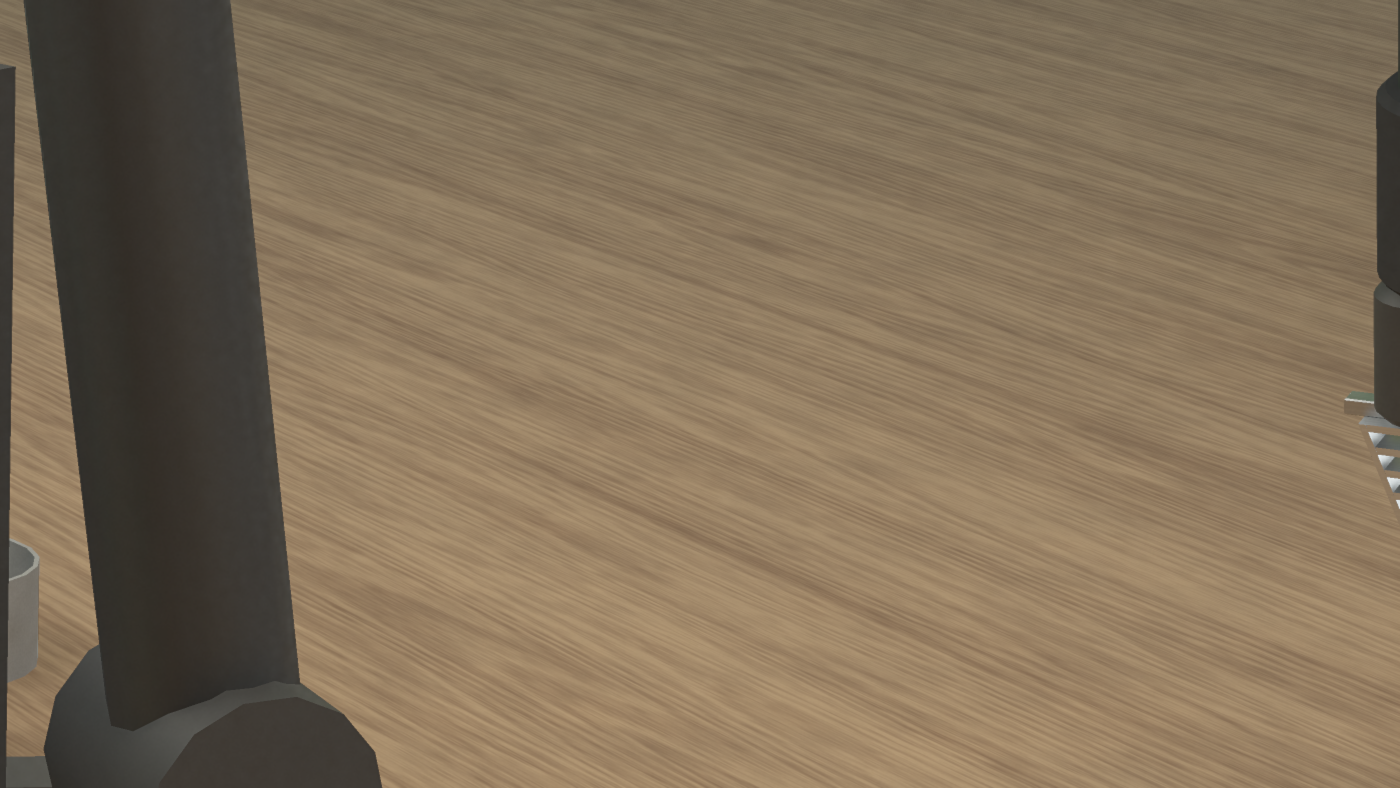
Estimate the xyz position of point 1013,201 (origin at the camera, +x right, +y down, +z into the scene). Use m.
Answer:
(0.205, -0.126, 2.811)

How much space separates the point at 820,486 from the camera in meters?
2.13

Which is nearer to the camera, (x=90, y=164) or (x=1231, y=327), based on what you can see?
(x=90, y=164)

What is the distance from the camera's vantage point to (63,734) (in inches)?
50.63

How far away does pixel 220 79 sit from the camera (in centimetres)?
120.0

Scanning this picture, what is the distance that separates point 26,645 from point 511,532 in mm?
309

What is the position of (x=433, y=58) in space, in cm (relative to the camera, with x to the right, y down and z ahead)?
(-19.8, -24.9, 319.7)

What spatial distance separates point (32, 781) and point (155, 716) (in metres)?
0.38

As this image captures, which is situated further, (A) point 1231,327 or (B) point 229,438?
(A) point 1231,327

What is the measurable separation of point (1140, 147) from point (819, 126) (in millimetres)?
225

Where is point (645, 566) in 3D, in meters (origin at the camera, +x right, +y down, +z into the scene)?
(-0.025, 0.079, 1.980)

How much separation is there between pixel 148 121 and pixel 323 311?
4.047ft

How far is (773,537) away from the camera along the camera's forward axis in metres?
2.04

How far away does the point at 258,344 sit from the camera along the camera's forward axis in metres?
1.23

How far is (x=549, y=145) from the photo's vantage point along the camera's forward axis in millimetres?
2907

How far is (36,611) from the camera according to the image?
1788 millimetres

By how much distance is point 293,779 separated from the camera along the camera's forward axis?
124.8 cm

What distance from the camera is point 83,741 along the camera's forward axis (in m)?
1.27

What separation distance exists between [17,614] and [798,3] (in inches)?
72.37

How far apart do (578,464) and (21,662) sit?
430mm
